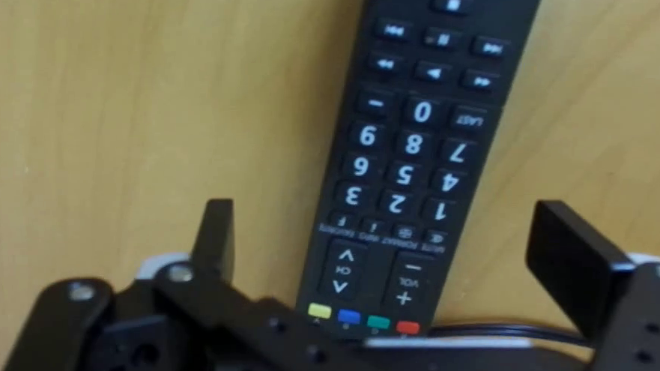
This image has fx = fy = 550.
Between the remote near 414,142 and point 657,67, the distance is 90 mm.
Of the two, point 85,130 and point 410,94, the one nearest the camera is point 410,94.
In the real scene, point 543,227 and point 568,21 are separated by 75 mm, point to point.
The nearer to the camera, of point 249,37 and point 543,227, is point 543,227.
